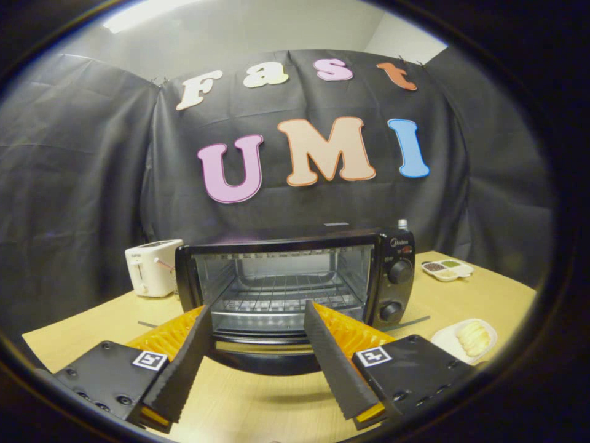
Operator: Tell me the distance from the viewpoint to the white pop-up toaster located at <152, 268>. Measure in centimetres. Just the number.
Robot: 41
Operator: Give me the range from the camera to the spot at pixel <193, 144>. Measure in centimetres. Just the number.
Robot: 77
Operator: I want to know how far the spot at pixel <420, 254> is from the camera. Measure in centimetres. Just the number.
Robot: 71
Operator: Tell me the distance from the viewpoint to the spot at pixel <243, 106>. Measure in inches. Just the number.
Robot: 29
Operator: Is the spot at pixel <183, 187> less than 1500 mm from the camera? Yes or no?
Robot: Yes.
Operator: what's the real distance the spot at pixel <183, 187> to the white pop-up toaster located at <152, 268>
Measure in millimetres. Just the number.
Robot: 495
